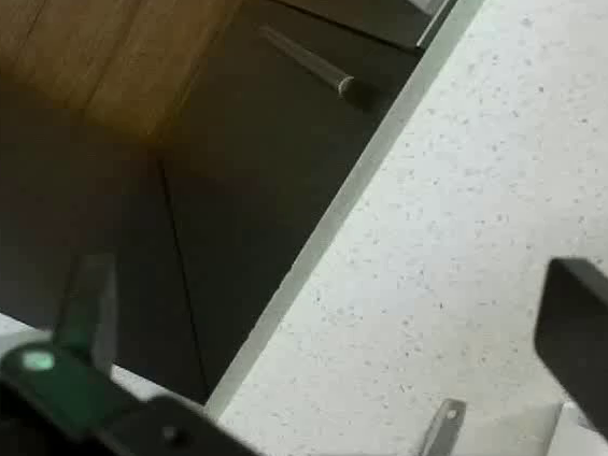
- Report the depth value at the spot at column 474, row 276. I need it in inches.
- 20.2 inches
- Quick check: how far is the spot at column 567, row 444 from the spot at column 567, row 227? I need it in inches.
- 5.8 inches
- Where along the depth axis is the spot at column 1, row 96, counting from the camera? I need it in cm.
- 111.0 centimeters
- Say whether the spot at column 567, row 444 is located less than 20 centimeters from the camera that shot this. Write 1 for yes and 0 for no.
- 0
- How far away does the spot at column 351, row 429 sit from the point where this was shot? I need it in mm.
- 528 millimeters
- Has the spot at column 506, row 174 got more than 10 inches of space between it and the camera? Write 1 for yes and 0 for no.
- 1
